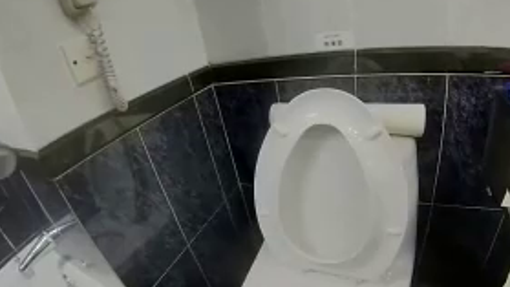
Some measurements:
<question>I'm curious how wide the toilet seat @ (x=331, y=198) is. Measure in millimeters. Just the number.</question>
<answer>348</answer>
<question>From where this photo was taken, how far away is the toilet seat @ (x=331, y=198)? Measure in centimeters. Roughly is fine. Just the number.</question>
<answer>62</answer>
